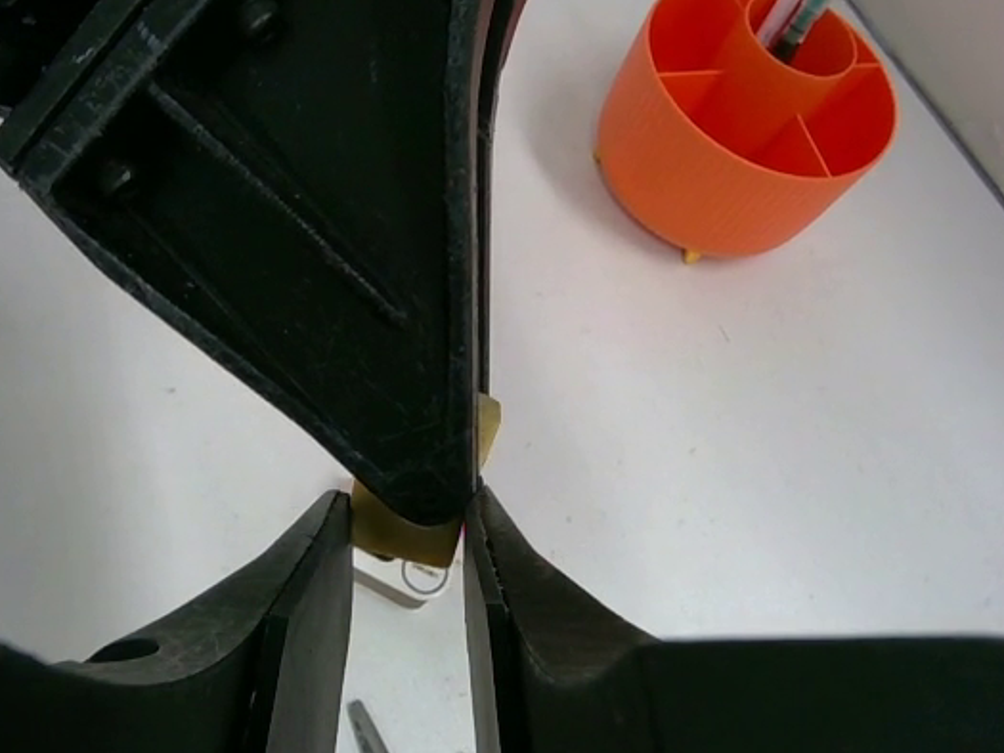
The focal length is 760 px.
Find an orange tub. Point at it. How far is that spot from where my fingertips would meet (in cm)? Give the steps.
Where the fingertips would meet: at (409, 504), depth ≈ 14.9 cm
Orange tub: at (708, 161), depth ≈ 38.2 cm
Forward = object depth - fingertip depth = 38.2 - 14.9 = 23.3 cm
Right of the fingertips ≈ 14.4 cm
Down from the fingertips ≈ -14.4 cm
Distance = √(forward² + right² + down²) = √(23.3² + 14.4² + (-14.4)²) = 30.9 cm
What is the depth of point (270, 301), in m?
0.116
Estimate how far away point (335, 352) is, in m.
0.118
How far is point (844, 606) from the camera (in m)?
0.394
